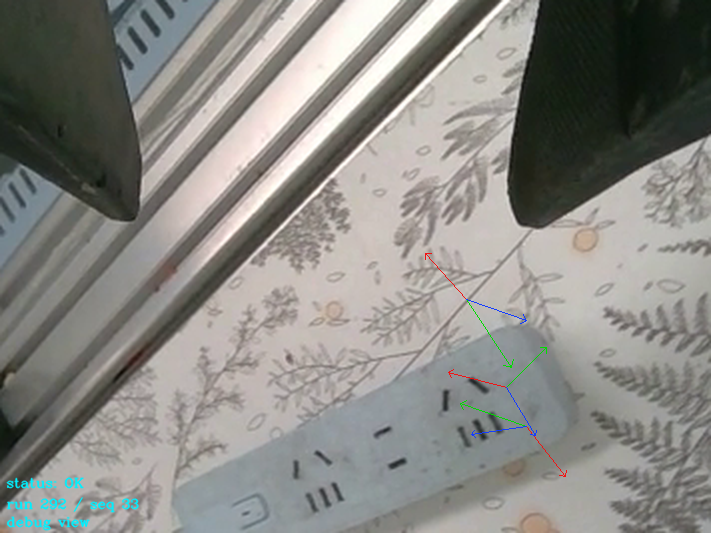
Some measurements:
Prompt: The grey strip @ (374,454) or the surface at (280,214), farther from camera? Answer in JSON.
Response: {"answer": "surface at (280,214)"}

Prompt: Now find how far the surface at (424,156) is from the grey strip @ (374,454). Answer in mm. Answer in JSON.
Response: {"answer_mm": 119}

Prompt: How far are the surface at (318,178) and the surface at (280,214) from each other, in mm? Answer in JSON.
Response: {"answer_mm": 24}

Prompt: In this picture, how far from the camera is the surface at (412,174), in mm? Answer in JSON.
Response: {"answer_mm": 319}

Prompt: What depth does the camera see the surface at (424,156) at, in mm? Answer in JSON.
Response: {"answer_mm": 317}

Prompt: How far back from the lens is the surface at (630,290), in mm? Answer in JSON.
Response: {"answer_mm": 281}

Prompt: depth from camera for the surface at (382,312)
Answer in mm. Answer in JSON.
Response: {"answer_mm": 323}

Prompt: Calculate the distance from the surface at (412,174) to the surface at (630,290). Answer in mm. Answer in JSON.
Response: {"answer_mm": 96}

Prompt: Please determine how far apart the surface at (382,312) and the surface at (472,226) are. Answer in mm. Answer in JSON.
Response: {"answer_mm": 51}

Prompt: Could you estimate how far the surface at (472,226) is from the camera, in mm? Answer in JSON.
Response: {"answer_mm": 307}

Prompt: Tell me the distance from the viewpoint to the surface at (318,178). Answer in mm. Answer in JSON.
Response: {"answer_mm": 339}

